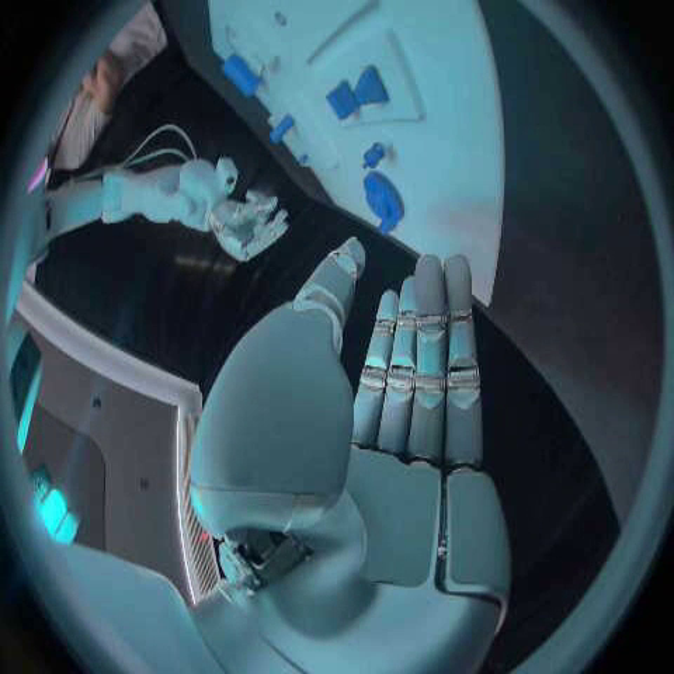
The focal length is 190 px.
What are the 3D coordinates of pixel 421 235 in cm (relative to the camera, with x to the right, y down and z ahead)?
(10.1, -9.8, 20.3)

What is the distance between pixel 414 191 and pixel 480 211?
7.0cm

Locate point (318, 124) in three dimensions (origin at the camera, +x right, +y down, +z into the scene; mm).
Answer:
(-25, -204, 172)

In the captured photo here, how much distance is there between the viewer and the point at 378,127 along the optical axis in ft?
0.381

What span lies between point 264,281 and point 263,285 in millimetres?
32

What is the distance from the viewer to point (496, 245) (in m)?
0.109

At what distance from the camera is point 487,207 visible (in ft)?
0.306

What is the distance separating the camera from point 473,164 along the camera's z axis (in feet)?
0.261

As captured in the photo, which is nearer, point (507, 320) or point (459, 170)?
point (459, 170)

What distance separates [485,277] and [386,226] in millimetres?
136

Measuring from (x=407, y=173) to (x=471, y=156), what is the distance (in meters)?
0.072

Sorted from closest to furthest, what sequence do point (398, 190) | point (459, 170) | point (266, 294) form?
1. point (459, 170)
2. point (398, 190)
3. point (266, 294)

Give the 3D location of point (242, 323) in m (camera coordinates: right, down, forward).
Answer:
(-0.783, -0.079, 1.418)

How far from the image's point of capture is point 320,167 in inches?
10.94

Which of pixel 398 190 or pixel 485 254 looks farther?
pixel 398 190

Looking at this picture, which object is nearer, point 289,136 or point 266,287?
point 289,136

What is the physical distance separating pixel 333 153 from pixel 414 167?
13.9 centimetres

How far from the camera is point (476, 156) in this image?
73 mm

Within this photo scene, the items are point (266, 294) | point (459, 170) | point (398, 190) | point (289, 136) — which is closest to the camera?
point (459, 170)

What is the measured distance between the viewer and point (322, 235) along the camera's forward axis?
111.1 centimetres

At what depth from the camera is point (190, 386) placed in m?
1.640

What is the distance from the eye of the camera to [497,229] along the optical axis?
9.8 centimetres

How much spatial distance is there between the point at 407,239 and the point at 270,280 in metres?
1.277
